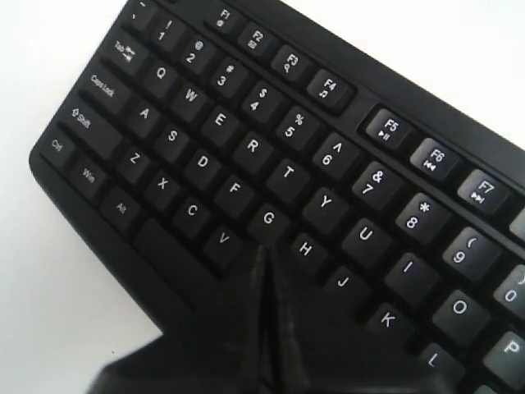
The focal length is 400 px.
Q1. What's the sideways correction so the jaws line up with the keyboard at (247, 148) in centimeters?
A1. left 0.7 cm

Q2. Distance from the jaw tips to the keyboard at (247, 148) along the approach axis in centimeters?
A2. 6.2 cm

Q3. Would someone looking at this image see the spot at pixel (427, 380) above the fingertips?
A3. no

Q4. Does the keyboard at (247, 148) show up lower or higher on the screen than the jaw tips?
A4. higher

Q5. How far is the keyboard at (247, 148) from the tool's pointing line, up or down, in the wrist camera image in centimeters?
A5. up 2.7 cm

